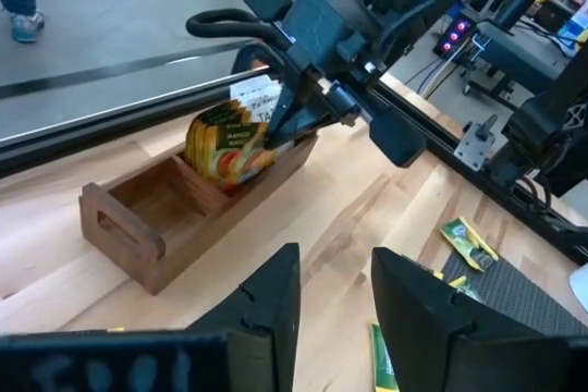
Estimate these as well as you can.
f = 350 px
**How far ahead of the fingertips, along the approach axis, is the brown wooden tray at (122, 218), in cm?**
12 centimetres.

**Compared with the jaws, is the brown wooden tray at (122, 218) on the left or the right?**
Left.

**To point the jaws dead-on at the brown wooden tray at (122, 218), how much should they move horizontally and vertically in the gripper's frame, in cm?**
Left 13 centimetres, then down 4 centimetres.

